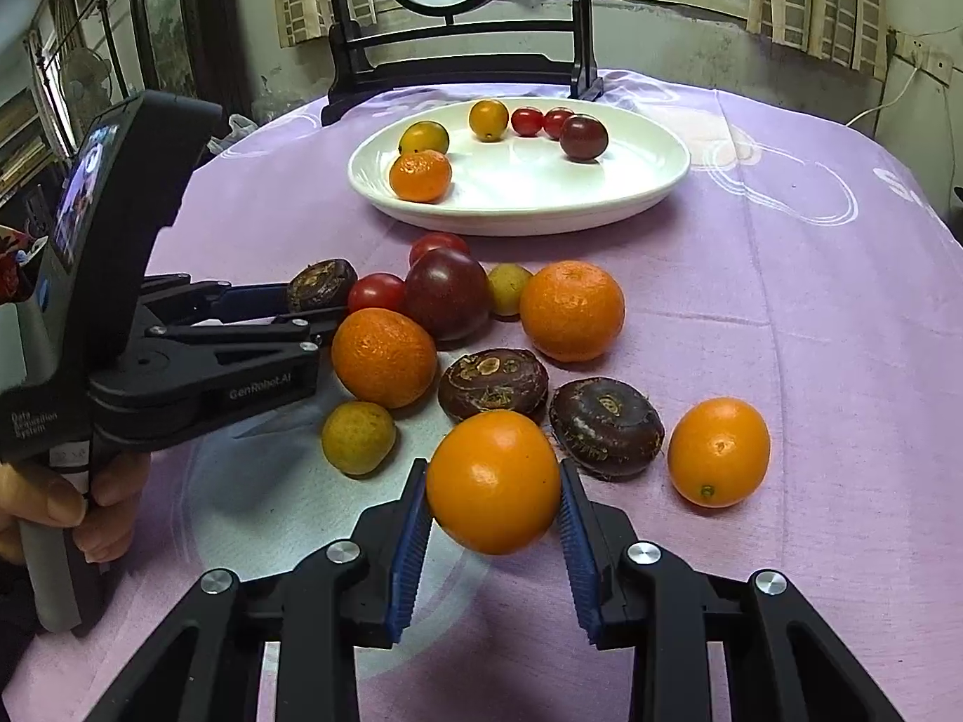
**To grab the mandarin at pixel <572, 306> from the side while staying clear of the dark tomato at pixel <377, 291>, approach from its right or left side, camera's view?**
right

**To keep the dark tomato at pixel <377, 291> from colliding with the mandarin at pixel <572, 306>, which sideways direction in the image should it not be moved, left or right?**
right

